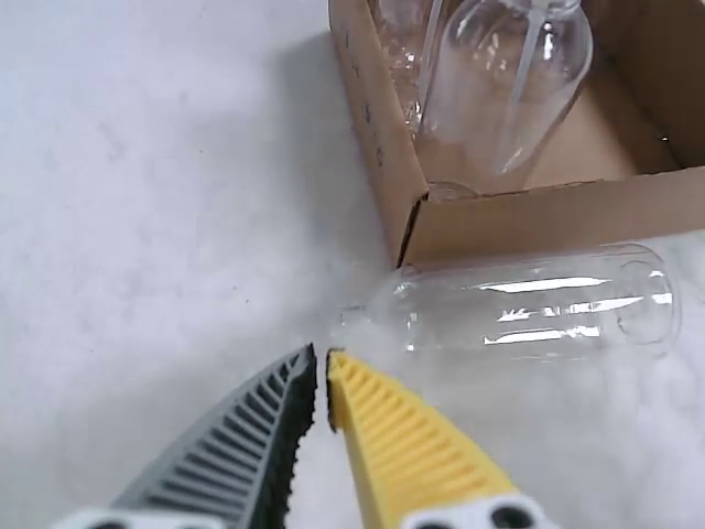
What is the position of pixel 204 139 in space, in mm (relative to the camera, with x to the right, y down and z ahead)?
(-66, -56, 221)

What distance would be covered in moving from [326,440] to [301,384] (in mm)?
54

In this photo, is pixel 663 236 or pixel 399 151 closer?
pixel 399 151

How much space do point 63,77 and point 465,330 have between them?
21.5cm

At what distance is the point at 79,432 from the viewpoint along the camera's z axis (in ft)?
0.52

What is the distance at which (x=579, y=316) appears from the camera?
193mm

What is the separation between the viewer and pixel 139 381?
0.17 m

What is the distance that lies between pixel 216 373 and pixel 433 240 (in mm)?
88

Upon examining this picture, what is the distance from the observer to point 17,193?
199mm

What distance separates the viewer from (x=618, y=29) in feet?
0.84

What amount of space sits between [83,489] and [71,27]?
221 mm

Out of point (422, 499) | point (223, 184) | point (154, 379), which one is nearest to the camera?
point (422, 499)

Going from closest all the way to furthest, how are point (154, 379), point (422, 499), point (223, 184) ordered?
1. point (422, 499)
2. point (154, 379)
3. point (223, 184)

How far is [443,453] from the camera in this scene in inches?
3.66

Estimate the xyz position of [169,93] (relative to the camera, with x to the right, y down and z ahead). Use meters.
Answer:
(-0.086, -0.081, 0.233)

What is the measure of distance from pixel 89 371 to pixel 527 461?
0.487 ft

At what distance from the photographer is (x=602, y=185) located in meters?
0.16

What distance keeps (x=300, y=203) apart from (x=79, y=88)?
0.12 metres

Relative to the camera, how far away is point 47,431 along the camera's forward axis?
0.16 m

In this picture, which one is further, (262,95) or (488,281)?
(262,95)

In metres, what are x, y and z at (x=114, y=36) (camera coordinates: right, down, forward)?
(-0.120, -0.114, 0.249)

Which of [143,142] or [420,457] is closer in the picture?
[420,457]

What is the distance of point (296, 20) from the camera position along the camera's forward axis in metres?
0.27
